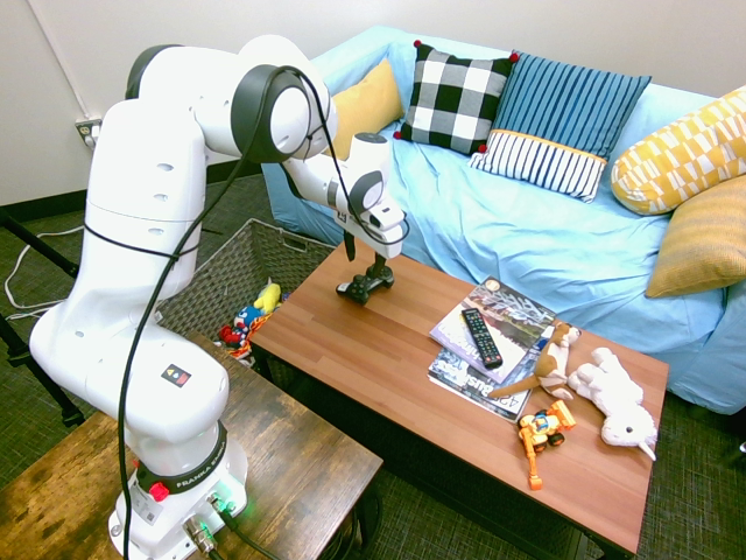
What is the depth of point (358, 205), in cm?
91.6
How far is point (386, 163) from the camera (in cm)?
97.5
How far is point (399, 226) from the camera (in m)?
1.043
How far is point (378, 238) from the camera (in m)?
1.063
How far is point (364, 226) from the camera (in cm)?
108.4
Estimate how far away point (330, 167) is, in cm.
92.2
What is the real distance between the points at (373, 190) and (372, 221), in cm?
10.5
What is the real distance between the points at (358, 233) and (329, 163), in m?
0.225
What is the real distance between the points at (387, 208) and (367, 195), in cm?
12.0
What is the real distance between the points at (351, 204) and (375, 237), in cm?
17.2
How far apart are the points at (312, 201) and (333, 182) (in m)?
0.072
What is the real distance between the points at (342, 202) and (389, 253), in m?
0.194
